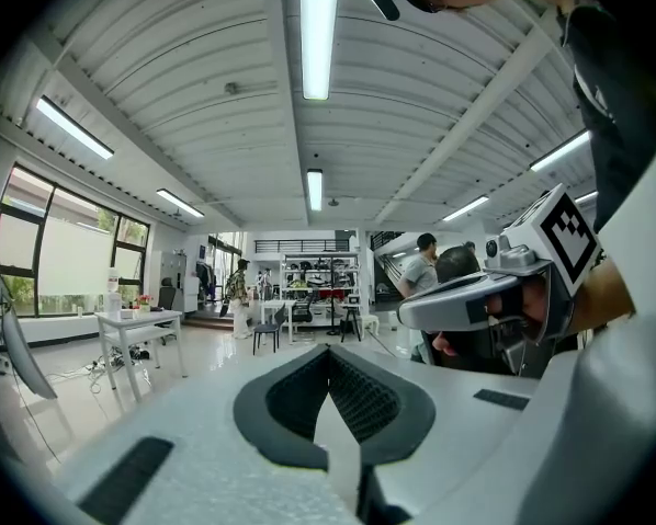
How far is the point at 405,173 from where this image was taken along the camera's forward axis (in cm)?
249.2

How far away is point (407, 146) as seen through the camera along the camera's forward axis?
187.1cm

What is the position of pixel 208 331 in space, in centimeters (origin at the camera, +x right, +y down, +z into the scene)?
(-279.2, 162.7, 323.6)

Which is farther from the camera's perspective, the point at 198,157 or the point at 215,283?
the point at 215,283

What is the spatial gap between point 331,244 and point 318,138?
3652 mm

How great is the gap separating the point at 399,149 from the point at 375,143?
0.380m

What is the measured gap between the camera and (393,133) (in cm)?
167.5

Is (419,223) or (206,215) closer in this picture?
(206,215)

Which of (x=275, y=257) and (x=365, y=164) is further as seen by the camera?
(x=275, y=257)

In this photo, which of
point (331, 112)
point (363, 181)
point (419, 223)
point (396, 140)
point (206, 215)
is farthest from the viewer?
point (419, 223)

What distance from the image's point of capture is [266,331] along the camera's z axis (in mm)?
2313

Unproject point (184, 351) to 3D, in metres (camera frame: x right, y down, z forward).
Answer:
(-2.349, 1.463, 2.018)

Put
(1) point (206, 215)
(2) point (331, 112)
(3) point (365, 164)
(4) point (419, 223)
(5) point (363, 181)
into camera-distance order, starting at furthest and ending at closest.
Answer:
(4) point (419, 223) → (1) point (206, 215) → (5) point (363, 181) → (3) point (365, 164) → (2) point (331, 112)

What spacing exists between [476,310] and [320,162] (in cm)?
269.3

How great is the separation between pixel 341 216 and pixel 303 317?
2.783 meters

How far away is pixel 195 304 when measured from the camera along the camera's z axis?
4.093m

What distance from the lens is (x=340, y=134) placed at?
5.718ft

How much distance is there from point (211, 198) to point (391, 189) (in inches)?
144.69

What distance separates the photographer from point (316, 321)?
3782mm

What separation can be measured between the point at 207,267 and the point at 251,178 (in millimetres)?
3990

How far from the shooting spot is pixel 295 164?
2.056 m

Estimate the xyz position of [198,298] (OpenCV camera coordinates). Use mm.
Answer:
(-4138, 1155, 4429)

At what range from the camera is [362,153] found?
209.9 cm
